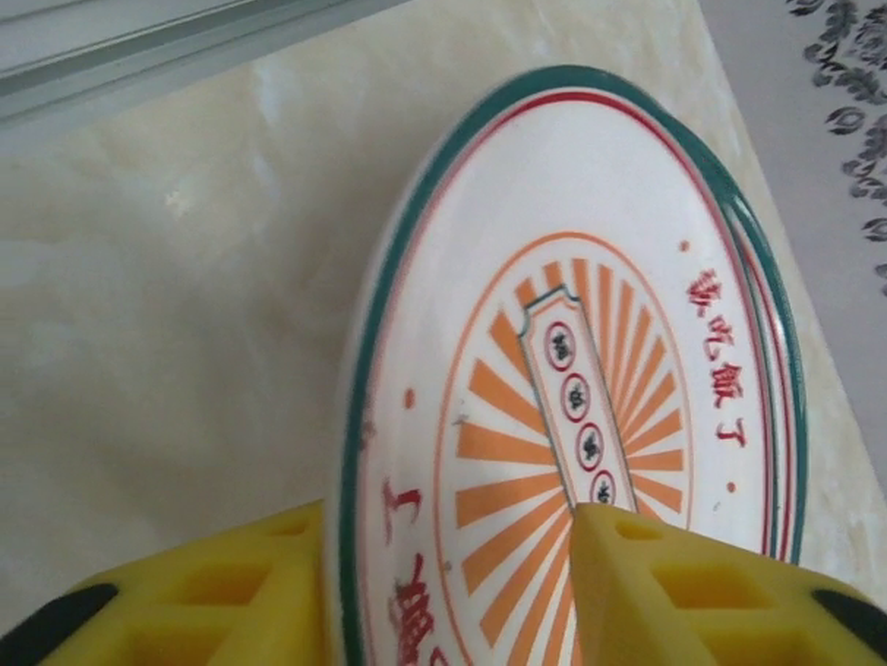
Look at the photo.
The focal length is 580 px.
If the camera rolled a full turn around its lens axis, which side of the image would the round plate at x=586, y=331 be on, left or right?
right
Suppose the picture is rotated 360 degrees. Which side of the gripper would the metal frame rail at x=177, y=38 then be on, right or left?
left
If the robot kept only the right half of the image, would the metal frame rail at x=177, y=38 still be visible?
no
